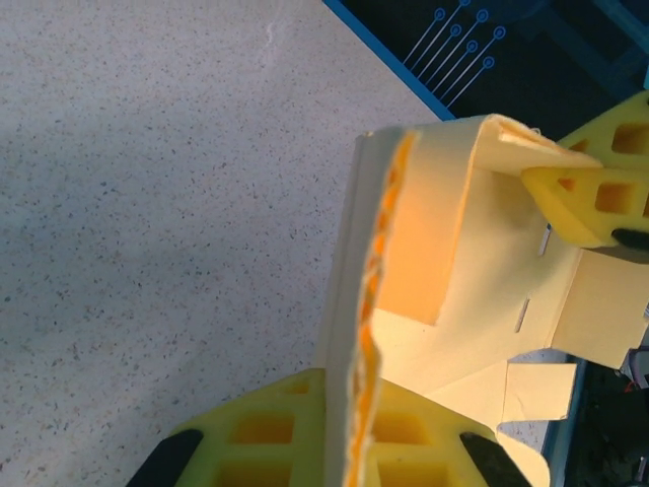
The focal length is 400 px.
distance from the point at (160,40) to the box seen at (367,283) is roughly 47.7cm
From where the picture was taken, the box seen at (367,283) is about 5.9cm away.
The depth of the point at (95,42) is 38.9cm.
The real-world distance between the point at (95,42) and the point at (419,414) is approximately 46.4cm.
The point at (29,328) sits 24.6cm from the camera.
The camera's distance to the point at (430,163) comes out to 7.2cm.
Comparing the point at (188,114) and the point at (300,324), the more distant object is the point at (188,114).
